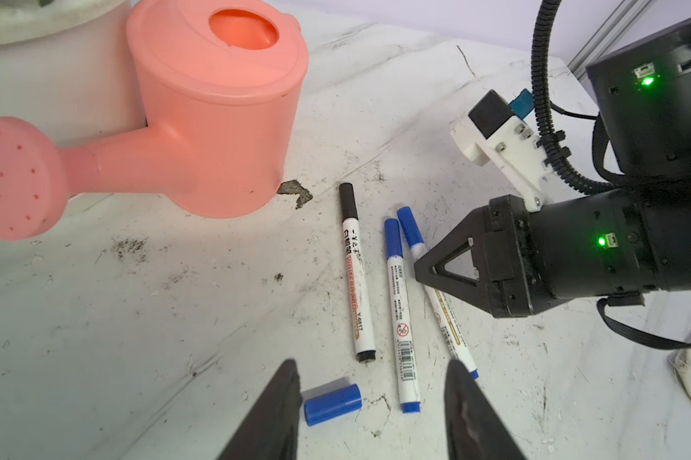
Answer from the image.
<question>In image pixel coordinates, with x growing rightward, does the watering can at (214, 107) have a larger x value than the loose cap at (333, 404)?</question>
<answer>No</answer>
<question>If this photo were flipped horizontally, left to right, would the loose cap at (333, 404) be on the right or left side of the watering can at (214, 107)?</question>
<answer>Left</answer>
